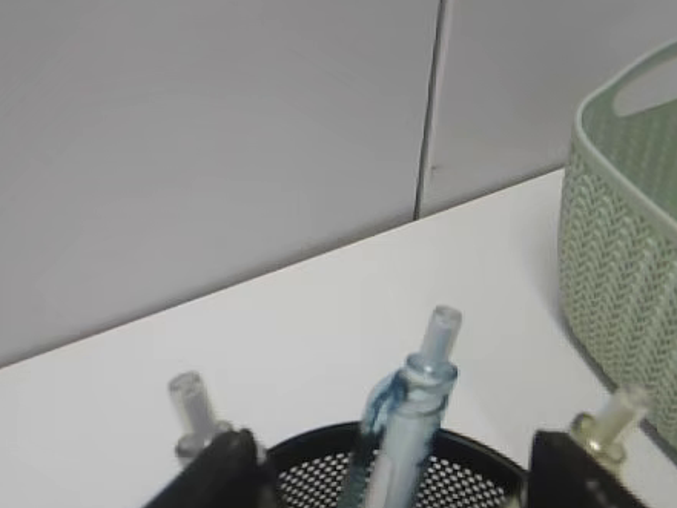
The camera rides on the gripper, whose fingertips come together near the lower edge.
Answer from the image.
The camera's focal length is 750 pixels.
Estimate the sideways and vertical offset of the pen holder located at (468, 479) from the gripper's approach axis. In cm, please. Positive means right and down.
[1.7, 2.0]
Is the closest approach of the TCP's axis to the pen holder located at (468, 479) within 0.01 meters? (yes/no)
No.
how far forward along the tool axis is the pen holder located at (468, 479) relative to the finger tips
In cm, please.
3.0
